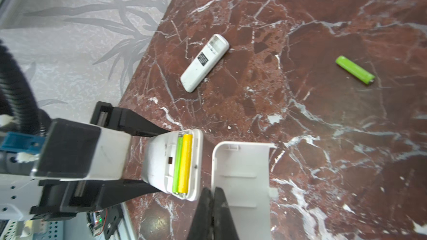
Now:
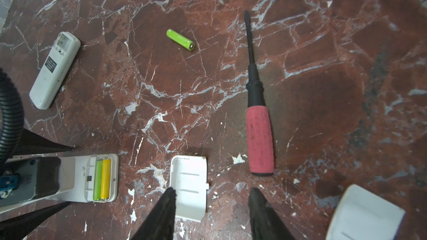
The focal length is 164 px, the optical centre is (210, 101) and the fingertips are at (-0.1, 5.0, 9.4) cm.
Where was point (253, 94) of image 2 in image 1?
out of view
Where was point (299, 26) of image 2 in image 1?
out of view
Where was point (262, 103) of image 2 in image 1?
out of view
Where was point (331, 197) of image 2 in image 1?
out of view
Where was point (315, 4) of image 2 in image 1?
out of view
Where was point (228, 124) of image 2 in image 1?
[415, 184]
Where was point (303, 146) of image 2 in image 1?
out of view
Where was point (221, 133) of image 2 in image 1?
[399, 189]
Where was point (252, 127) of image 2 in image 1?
out of view
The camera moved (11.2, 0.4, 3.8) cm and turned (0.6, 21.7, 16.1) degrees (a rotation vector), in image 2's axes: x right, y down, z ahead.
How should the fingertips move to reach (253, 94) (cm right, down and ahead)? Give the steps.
Match in image 1: out of view, so can't triangulate
Depth by eye ≈ 15.4 cm
Right of the camera = (x - centre x) * depth / focal length = (253 - 210) * 15.4 / 164 = 4.0 cm
Down from the camera = (y - centre y) * depth / focal length = (94 - 101) * 15.4 / 164 = -0.7 cm
Offset = (right, down, depth) - fingertips = (4.0, -0.7, 15.4) - (-0.1, 5.0, 9.4) = (4.1, -5.7, 6.0) cm
Would closing now pinch that exact spot? no
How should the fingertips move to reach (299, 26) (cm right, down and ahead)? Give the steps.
Match in image 1: out of view, so can't triangulate
Depth by eye ≈ 16.3 cm
Right of the camera ≈ 8.9 cm
Down from the camera ≈ -7.0 cm
Offset = (right, down, depth) - fingertips = (8.9, -7.0, 16.3) - (-0.1, 5.0, 9.4) = (9.0, -12.0, 6.9) cm
Would closing now pinch that exact spot? no
